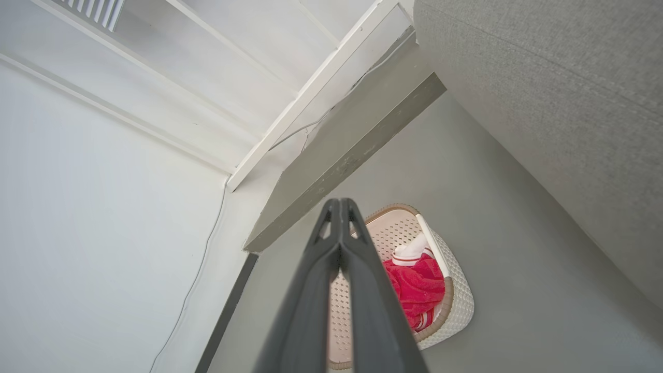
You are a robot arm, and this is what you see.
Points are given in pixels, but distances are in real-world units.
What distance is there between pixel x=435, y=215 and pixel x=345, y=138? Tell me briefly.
The distance is about 40.3 cm.
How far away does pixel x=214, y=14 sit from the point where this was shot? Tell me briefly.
Its depth is about 75.9 cm.
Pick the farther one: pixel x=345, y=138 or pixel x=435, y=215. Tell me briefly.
Farther: pixel x=345, y=138
